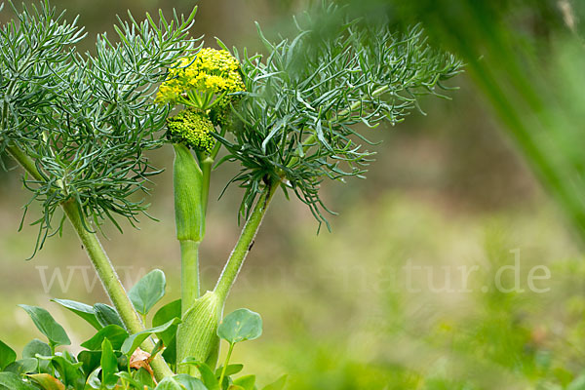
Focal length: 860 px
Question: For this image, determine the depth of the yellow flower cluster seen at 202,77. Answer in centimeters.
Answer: 51.3 cm

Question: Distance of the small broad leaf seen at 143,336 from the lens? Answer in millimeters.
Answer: 481 mm

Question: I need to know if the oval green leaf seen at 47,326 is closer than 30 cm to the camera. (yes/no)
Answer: no

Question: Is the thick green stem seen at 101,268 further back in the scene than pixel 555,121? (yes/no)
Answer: yes

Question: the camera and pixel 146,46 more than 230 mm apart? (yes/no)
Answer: yes

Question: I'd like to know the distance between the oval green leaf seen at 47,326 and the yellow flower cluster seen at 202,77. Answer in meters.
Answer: 0.178 m

